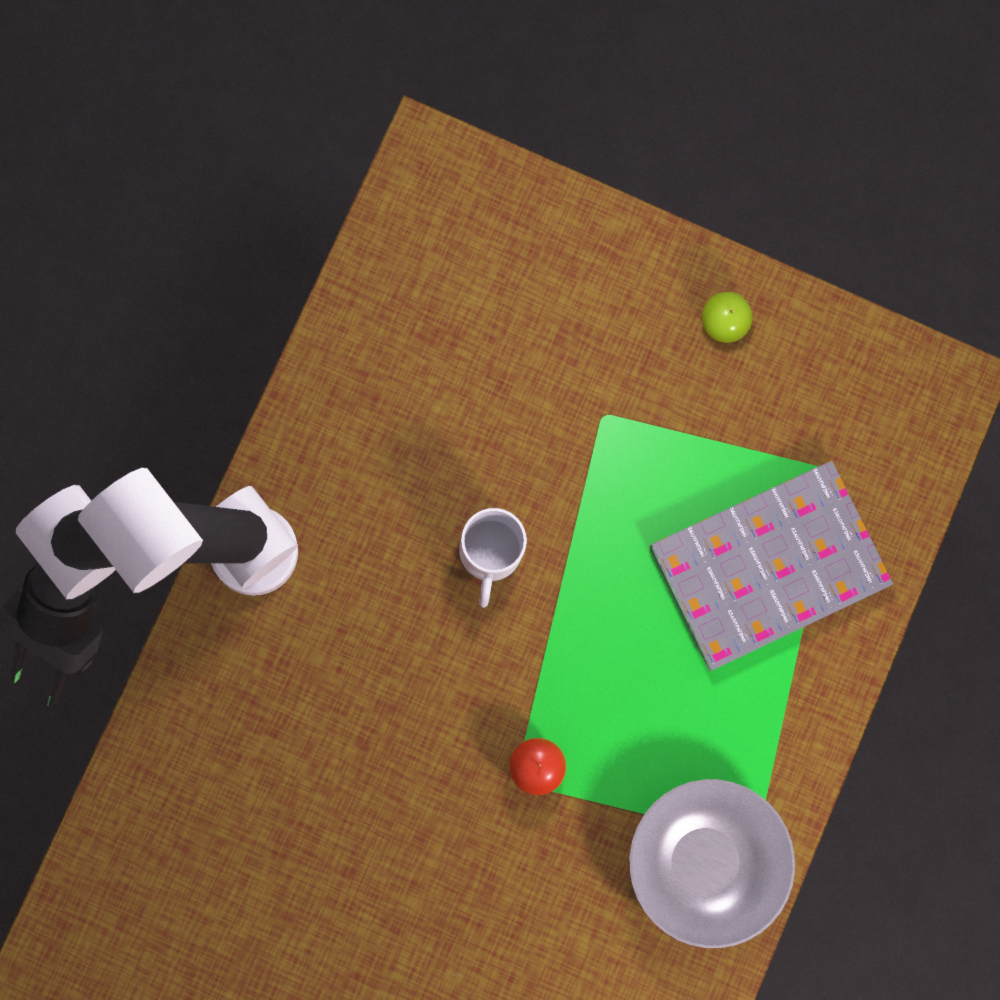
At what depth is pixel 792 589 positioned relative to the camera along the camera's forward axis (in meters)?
2.517

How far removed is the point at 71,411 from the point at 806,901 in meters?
1.412

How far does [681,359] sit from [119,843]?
34.31 inches

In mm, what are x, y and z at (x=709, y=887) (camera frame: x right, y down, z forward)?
(242, 448, 2479)

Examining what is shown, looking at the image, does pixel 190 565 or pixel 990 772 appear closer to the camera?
pixel 190 565

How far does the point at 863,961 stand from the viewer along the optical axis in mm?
3388

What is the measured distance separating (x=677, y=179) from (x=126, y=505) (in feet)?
6.071

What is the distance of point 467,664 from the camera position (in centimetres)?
251.0

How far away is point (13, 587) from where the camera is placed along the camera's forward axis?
3410mm

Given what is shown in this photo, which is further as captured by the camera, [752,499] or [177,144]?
[177,144]

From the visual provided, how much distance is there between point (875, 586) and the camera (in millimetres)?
2522

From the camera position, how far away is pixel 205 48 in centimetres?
356.3

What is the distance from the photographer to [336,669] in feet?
8.208

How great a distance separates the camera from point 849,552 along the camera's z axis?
8.291ft

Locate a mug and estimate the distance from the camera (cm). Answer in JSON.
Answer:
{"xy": [492, 547], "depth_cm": 252.9}

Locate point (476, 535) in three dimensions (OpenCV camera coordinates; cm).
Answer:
(-2.8, 4.2, 253.0)

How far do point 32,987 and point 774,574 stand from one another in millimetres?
974
